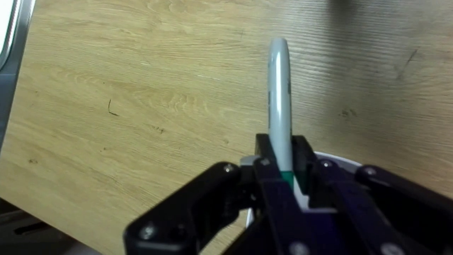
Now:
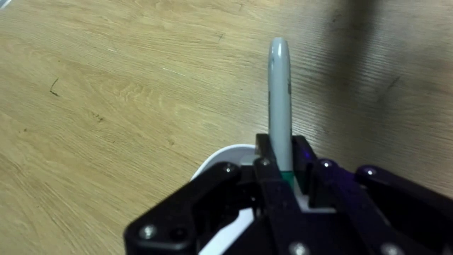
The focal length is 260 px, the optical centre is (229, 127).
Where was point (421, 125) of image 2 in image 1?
[436, 95]
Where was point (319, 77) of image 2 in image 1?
[340, 61]
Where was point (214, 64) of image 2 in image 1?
[243, 63]
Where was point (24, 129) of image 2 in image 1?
[104, 148]
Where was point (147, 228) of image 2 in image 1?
on the gripper
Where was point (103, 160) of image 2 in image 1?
[176, 164]
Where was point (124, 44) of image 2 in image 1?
[155, 56]
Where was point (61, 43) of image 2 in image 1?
[97, 64]
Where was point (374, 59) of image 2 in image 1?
[392, 34]
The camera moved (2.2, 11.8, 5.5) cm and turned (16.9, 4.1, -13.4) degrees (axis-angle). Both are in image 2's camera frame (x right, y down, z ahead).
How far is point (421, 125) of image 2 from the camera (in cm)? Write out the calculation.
Match in image 1: (436, 95)
Lens distortion: small
With the camera's turn undone = (436, 95) rotated by (-16.9, -4.1, 13.4) degrees = (406, 218)
Shift in y = 218 − 125 = 93 px
Pixels from centre = 218 − 127 = 91 px
Depth = (focal length × move down − pixels from centre × move ahead) / shift = (260 × 11.8 − 91 × 5.5) / 93 = (3068 − 500.5) / 93 = 2567.5 / 93 = 27.6 cm
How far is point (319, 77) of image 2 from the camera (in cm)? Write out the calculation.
Match in image 1: (340, 61)
Lens distortion: small
With the camera's turn undone = (340, 61) rotated by (-16.9, -4.1, 13.4) degrees = (320, 163)
Shift in y = 163 − 77 = 86 px
Pixels from centre = 163 − 127 = 36 px
Depth = (focal length × move down − pixels from centre × move ahead) / shift = (260 × 11.8 − 36 × 5.5) / 86 = (3068 − 198) / 86 = 2870 / 86 = 33.4 cm
